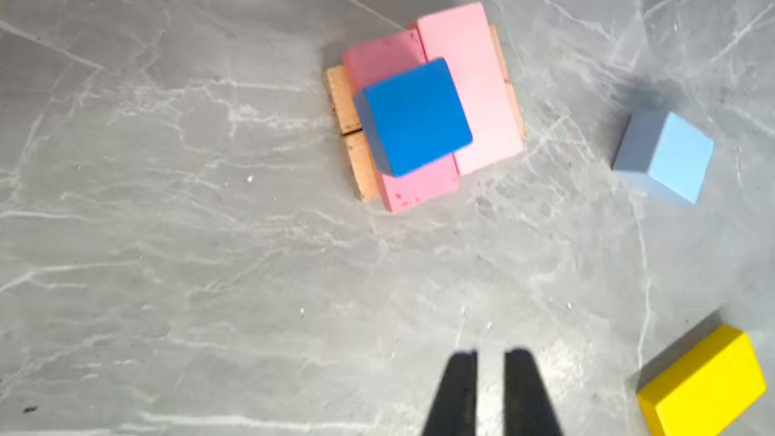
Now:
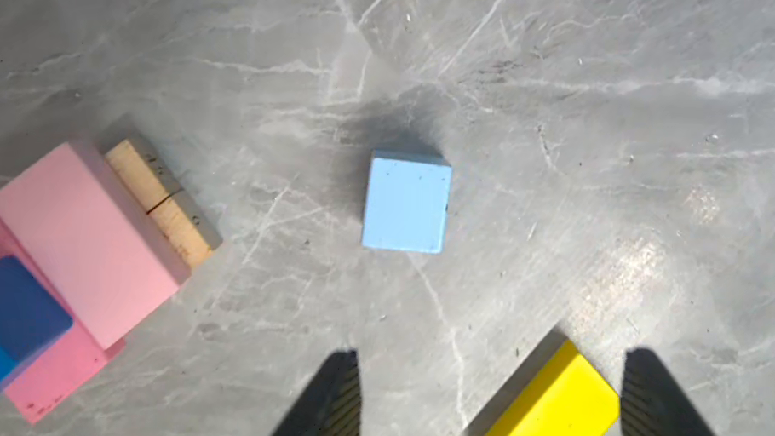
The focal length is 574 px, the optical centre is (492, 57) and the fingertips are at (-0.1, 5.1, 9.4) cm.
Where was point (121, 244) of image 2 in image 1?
[497, 97]
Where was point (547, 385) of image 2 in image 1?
[713, 353]
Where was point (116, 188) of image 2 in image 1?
[495, 54]
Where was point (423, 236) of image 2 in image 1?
[687, 185]
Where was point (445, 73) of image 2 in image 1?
[689, 79]
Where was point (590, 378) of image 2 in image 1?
[748, 358]
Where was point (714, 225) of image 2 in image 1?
out of view
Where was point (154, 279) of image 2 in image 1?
[512, 136]
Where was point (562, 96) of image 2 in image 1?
[757, 132]
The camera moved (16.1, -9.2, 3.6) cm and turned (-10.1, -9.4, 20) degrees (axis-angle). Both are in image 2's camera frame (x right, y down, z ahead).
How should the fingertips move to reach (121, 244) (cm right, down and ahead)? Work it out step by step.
Match in image 1: (497, 97)
Lens distortion: small
Without the rotation = (497, 97) rotated by (10.1, 9.4, -20) degrees = (587, -24)
Parallax in x = 587 - 121 = 466 px
Pixels from centre = 587 - 492 = 95 px
Depth = (focal length * move right - pixels from centre * move ahead) / parallax = (574 * 16.1 - 95 * 3.6) / 466 = (9241.4 - 342) / 466 = 8899.4 / 466 = 19.1 cm
Right of the camera: about -12.3 cm
Down from the camera: about 5.8 cm
From the fingertips = (right, down, depth) - fingertips = (-12.3, 5.8, 19.1) - (-0.1, 5.1, 9.4) = (-12.2, 0.7, 9.7) cm
Between the fingers? no
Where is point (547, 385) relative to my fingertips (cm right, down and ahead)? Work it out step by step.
Match in image 1: (713, 353)
Lens distortion: small
Without the rotation = (713, 353) rotated by (10.1, 9.4, -20) degrees = (886, 147)
Parallax in x = 886 - 547 = 339 px
Pixels from centre = 886 - 492 = 394 px
Depth = (focal length * move right - pixels from centre * move ahead) / parallax = (574 * 16.1 - 394 * 3.6) / 339 = (9241.4 - 1418.4) / 339 = 7823 / 339 = 23.1 cm
Right of the camera: about 2.2 cm
Down from the camera: about 12.4 cm
From the fingertips = (right, down, depth) - fingertips = (2.2, 12.4, 23.1) - (-0.1, 5.1, 9.4) = (2.3, 7.3, 13.7) cm
Between the fingers? no
